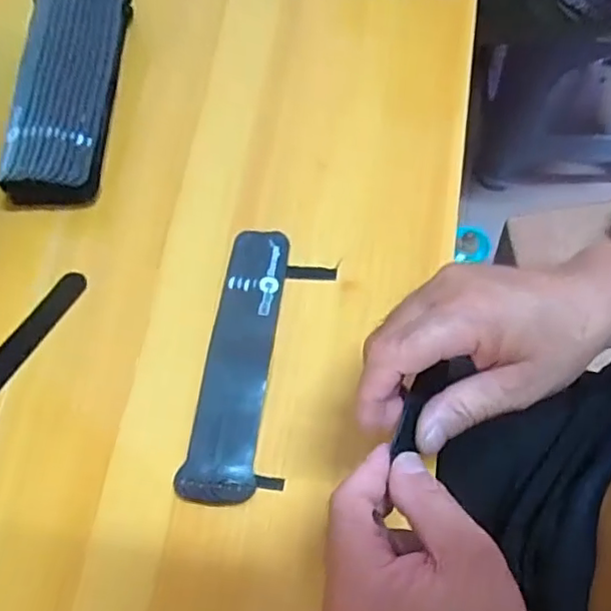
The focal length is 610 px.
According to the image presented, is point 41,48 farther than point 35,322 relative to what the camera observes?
Yes

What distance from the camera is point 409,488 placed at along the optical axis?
0.872 feet

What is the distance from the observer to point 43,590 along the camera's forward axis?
35.1 centimetres

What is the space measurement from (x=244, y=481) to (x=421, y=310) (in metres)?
0.170

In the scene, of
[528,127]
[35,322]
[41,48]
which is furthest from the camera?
[528,127]

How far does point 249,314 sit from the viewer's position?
43.9 cm

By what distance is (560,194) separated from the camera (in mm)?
1066

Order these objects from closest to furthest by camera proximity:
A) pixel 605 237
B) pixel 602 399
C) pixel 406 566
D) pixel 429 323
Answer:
1. pixel 406 566
2. pixel 429 323
3. pixel 602 399
4. pixel 605 237

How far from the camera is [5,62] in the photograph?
1.939 feet

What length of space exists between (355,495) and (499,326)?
0.102m

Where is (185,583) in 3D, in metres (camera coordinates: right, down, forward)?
(-0.074, 0.174, 0.359)

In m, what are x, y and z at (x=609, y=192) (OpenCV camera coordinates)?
(0.531, -0.186, 1.065)

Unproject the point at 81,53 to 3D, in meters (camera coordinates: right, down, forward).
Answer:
(-0.169, -0.185, 0.536)

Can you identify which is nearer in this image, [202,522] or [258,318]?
[202,522]

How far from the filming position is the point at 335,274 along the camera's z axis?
0.451 metres

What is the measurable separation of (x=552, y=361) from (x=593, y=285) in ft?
0.154

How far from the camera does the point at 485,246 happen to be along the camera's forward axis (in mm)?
798

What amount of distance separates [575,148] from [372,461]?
905mm

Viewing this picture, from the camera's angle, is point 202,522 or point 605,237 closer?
point 202,522

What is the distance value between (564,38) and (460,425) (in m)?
0.685

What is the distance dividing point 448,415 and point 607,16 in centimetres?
64.2

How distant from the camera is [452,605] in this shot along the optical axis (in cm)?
22.6

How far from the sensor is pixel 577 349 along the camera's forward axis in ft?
0.935
